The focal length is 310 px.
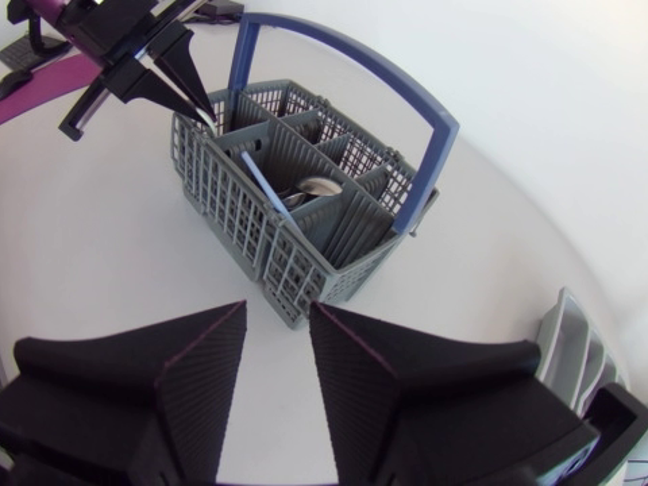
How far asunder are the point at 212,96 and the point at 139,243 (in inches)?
6.85

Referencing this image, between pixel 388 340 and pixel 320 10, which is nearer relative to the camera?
pixel 388 340

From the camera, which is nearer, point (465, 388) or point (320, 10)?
point (465, 388)

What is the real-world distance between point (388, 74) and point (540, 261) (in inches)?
19.56

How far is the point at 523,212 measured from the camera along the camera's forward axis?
1.790ft

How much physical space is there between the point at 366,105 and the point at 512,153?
14.00 inches

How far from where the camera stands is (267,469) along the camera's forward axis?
19.7 centimetres

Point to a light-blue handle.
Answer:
(263, 182)

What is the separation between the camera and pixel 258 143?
0.943 feet

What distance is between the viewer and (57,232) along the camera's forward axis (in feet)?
0.810

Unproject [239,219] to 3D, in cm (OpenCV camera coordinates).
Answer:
(-6.8, -1.9, 24.2)

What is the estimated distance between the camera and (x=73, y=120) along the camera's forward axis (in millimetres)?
152

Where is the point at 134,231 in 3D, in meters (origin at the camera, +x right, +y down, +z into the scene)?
(-0.201, -0.011, 0.283)

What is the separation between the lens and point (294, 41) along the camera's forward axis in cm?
77.2

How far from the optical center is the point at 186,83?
0.190 metres

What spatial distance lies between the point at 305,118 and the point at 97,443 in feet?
1.076

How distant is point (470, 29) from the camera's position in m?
0.499

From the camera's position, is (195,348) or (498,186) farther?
(498,186)
